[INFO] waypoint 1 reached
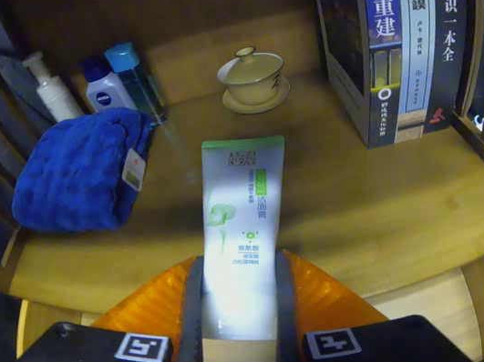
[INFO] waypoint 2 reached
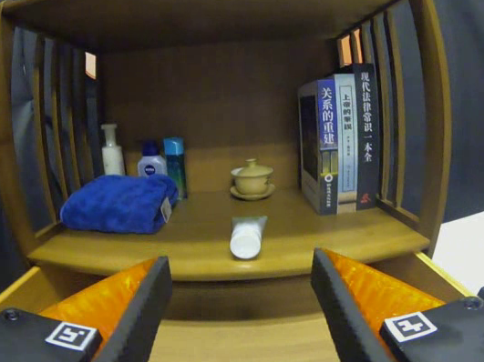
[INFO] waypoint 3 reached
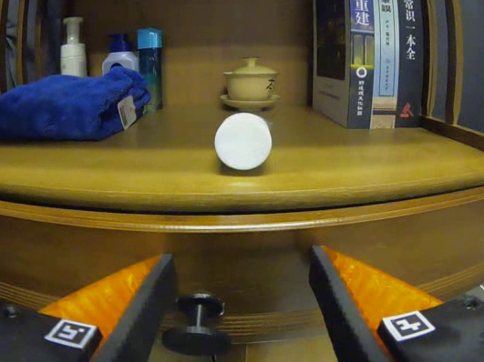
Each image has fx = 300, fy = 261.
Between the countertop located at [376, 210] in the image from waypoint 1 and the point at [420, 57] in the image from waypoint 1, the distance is sixteen centimetres.
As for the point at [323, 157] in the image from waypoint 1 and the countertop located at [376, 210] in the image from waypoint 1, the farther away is the point at [323, 157] in the image from waypoint 1.
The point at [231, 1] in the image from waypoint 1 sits thirty-two centimetres from the camera.
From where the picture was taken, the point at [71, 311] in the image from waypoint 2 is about nine centimetres away.
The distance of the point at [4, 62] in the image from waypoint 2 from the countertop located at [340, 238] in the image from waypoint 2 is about fifty-four centimetres.
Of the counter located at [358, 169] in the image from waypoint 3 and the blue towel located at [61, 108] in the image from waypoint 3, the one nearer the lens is the counter.
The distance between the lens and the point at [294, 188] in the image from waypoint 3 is eighteen centimetres.
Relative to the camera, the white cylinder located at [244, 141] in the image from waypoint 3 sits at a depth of twenty centimetres.
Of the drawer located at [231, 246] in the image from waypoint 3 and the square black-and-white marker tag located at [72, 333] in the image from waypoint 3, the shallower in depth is the square black-and-white marker tag.
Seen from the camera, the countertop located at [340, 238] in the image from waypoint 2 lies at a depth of forty centimetres.
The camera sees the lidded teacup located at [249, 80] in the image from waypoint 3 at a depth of forty-one centimetres.
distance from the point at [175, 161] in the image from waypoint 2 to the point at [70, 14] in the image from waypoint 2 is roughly thirty-nine centimetres
